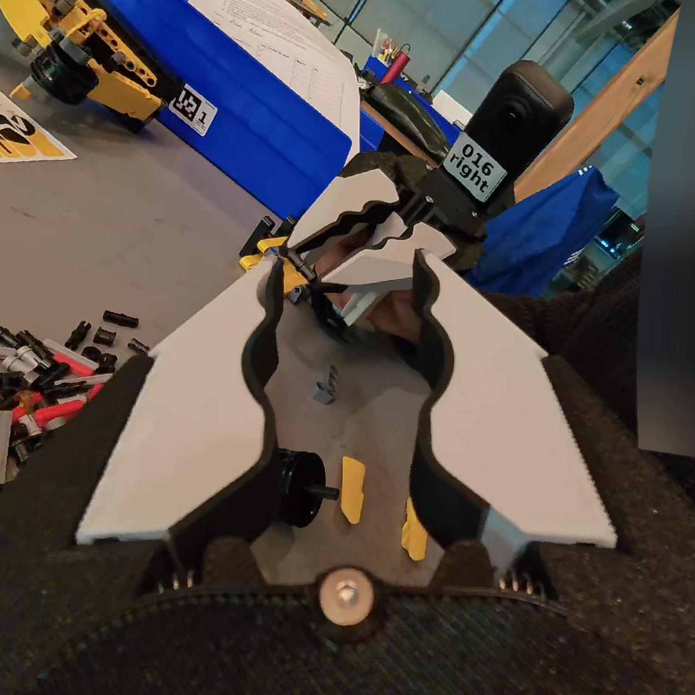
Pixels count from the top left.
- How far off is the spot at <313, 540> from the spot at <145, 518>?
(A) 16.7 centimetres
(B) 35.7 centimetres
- (A)
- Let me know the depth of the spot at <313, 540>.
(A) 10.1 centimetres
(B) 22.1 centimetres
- (B)
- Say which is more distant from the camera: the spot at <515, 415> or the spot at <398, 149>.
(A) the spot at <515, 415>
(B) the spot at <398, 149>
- (B)
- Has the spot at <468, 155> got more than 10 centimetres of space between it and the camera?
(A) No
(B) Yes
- (B)
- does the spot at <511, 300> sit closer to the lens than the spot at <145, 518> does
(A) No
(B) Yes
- (A)
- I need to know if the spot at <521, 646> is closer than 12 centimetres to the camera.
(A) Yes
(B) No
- (A)
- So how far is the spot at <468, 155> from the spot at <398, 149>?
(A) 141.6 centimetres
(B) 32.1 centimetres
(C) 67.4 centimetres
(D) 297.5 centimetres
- (A)
